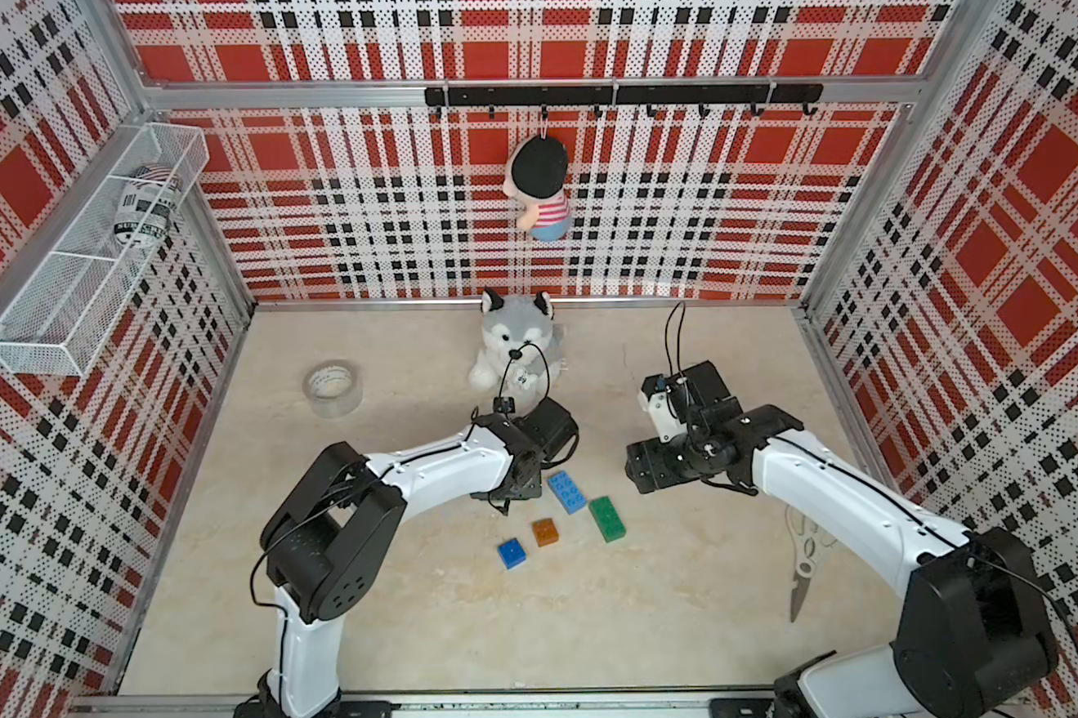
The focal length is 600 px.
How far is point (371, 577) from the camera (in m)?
0.526
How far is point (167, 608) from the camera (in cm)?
86.2
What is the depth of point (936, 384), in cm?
93.1
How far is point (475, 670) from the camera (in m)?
0.804
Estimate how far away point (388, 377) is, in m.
1.117
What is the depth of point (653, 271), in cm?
125.0
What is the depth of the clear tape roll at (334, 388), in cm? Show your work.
Edges: (311, 366), (356, 411)
Real size: about 11.7 cm
Apparent size = sqrt((356 - 311)^2 + (411 - 366)^2) = 64 px
Distance = focal length * real size / apparent size = 600 * 11.7 / 64 = 109.7 cm
